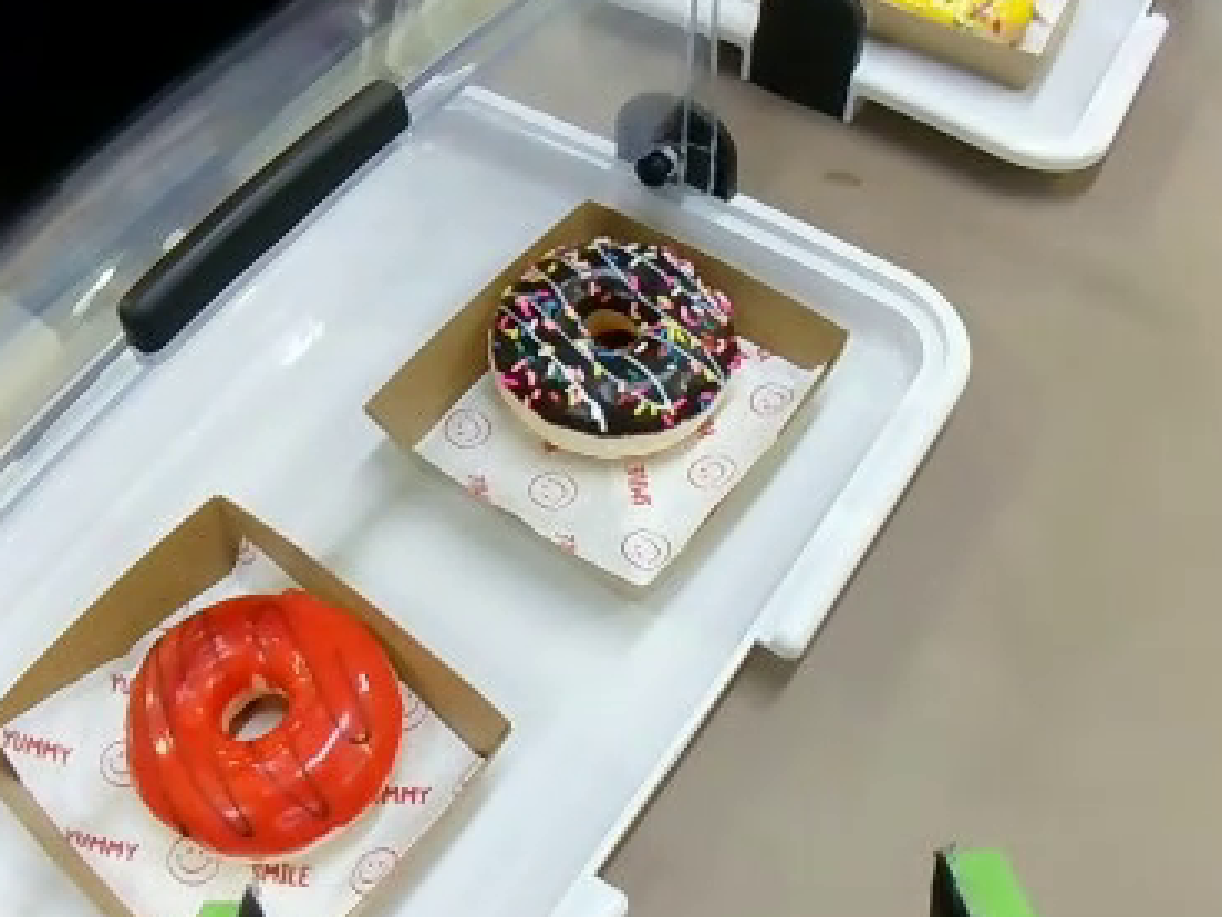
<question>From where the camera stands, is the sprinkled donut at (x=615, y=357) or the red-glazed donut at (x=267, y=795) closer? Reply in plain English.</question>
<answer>In this photo, of the sprinkled donut at (x=615, y=357) and the red-glazed donut at (x=267, y=795), the one closer to the camera is the red-glazed donut.</answer>
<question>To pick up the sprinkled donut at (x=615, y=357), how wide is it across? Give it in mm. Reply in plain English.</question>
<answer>To fit around the sprinkled donut at (x=615, y=357), the fingers should spread 91 mm.</answer>
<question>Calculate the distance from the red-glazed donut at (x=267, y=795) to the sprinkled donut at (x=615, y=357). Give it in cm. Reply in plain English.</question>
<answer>A straight line from the red-glazed donut at (x=267, y=795) to the sprinkled donut at (x=615, y=357) would be 20.2 cm long.</answer>
